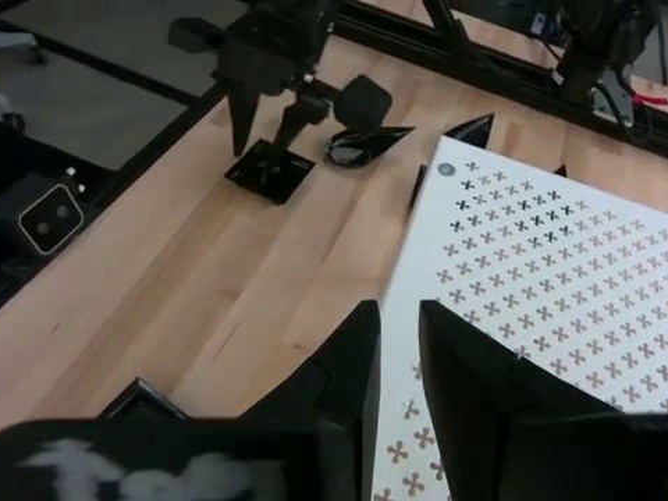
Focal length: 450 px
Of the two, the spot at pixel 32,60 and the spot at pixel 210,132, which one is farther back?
The spot at pixel 32,60 is further away.
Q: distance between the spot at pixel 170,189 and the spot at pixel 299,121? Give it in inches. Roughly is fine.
Around 5 inches.
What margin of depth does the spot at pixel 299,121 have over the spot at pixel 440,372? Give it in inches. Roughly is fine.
It's 12 inches deeper.
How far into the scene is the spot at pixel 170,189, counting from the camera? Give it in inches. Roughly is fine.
Depth: 16 inches.
